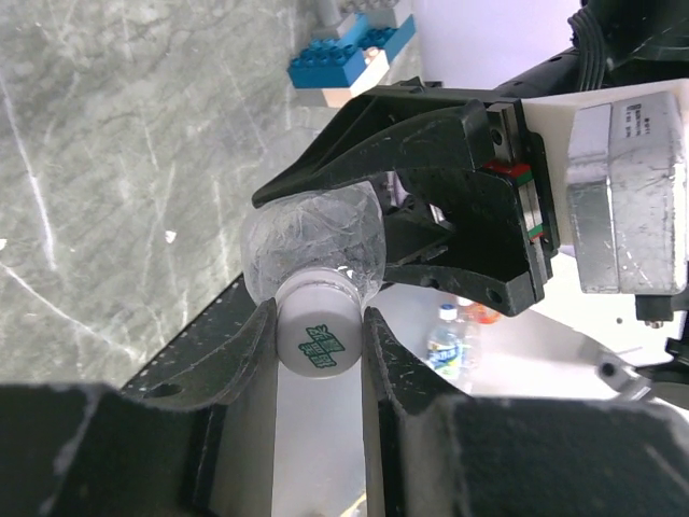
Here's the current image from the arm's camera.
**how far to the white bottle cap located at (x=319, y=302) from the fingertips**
1.6 cm

